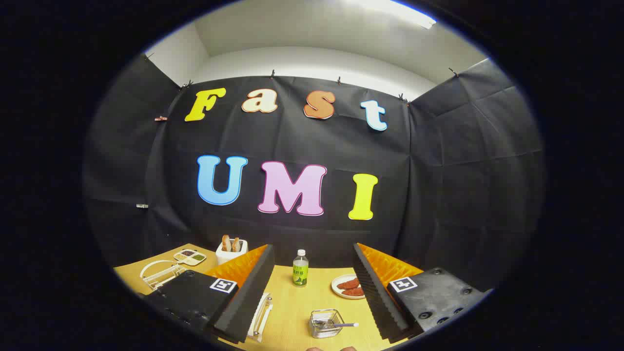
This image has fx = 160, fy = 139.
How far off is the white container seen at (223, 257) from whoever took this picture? Somewhere near 45.2 cm.
